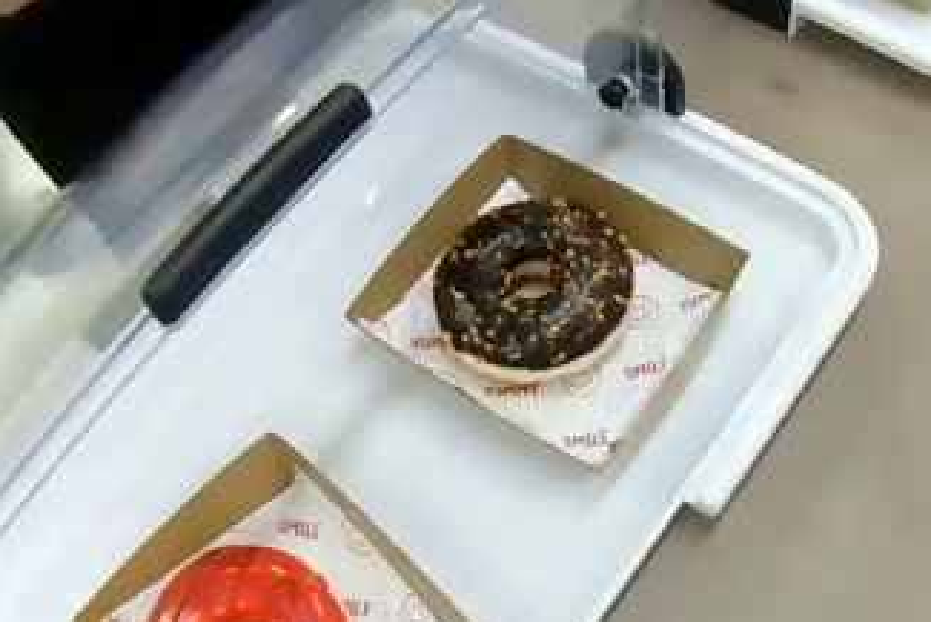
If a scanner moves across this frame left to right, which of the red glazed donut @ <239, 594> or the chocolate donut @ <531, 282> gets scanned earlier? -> the red glazed donut
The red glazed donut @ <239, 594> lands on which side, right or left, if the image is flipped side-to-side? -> right
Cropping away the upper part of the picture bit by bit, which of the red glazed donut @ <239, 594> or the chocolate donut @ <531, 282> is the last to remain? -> the red glazed donut
